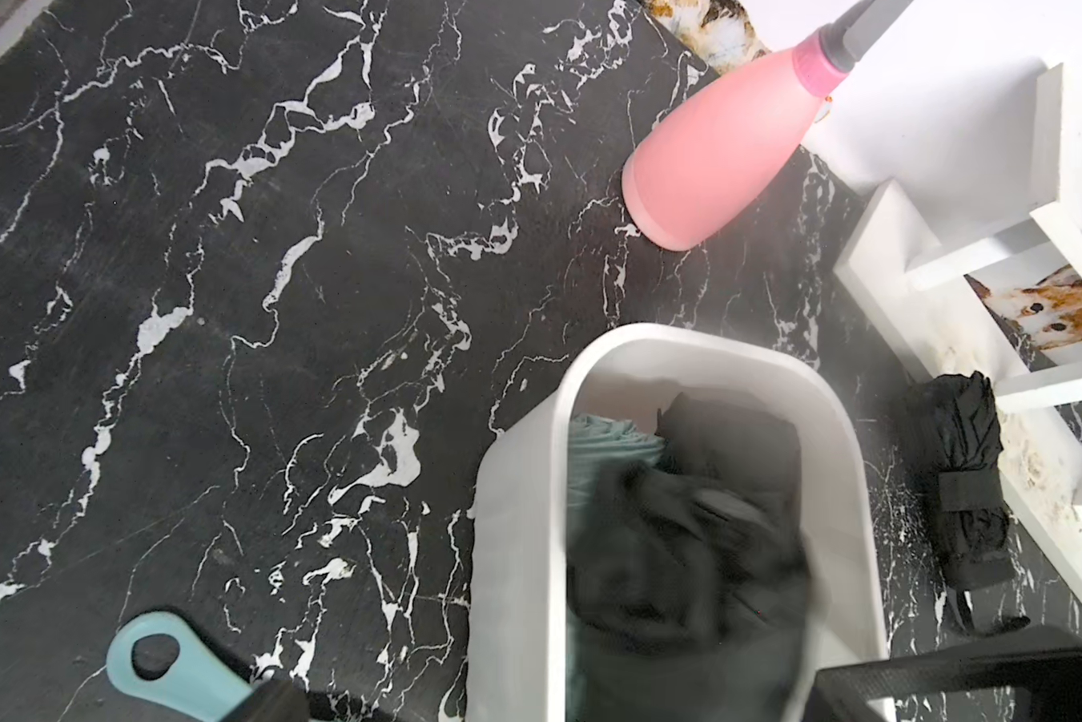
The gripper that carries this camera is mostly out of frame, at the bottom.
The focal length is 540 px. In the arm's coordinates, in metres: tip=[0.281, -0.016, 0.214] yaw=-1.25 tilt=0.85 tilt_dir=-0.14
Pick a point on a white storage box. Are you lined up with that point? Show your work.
White storage box: at (646, 362)
Spot straight below the gripper: (378, 618)
Gap right in the image ≈ 0.082 m
Gap up in the image ≈ 0.100 m
Image right, in the arm's axes = (cos(yaw), sin(yaw)) = (cos(-1.25), sin(-1.25)) = (0.315, -0.949)
Image up, in the arm's axes = (-sin(yaw), cos(yaw)) = (0.949, 0.315)
Move = gap right × image right + gap up × image up = 0.082 × (0.315, -0.949) + 0.100 × (0.949, 0.315) = (0.121, -0.046) m
Target = tip + move = (0.281, -0.016) + (0.121, -0.046) = (0.402, -0.062) m
Length of the move = √(0.121² + (-0.046)²) = 0.129 m
Lined up (within 0.02 m)? 0.129 ≥ 0.02, so no
